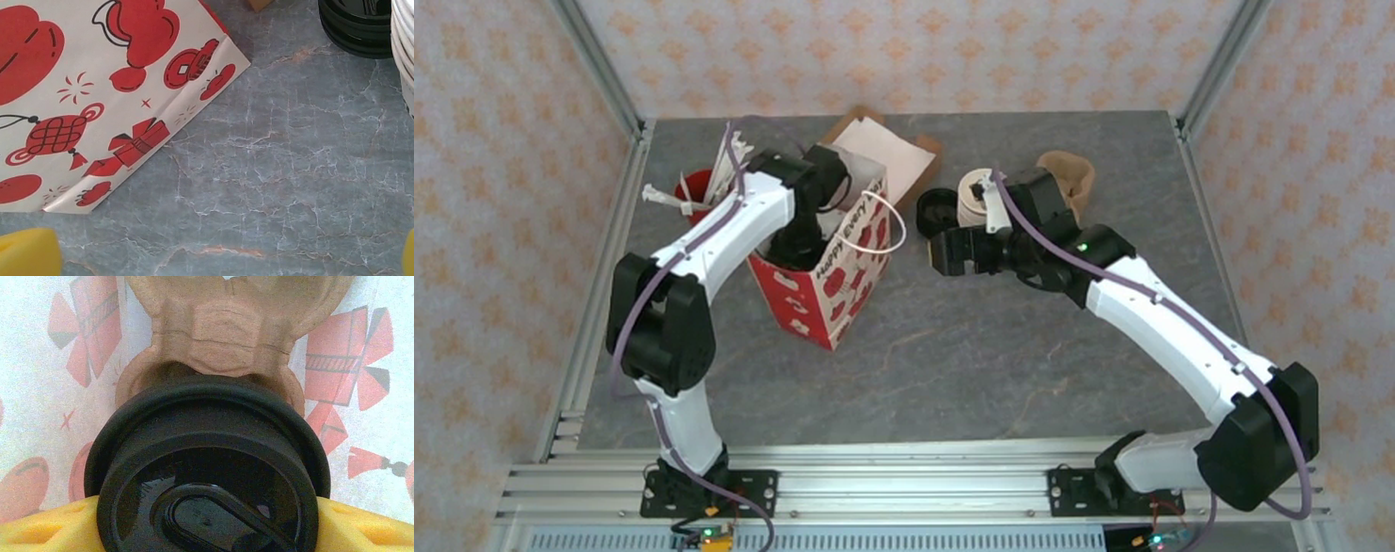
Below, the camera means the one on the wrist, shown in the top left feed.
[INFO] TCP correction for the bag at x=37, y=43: 10 cm left; 2 cm up
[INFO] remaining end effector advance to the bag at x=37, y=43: 11 cm
